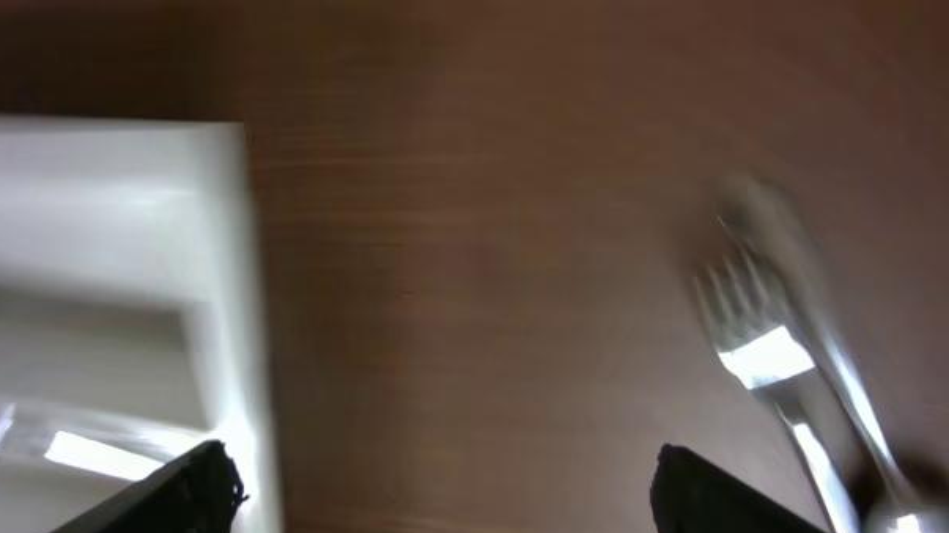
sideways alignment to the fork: Right: 4.3 in
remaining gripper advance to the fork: 3.7 in
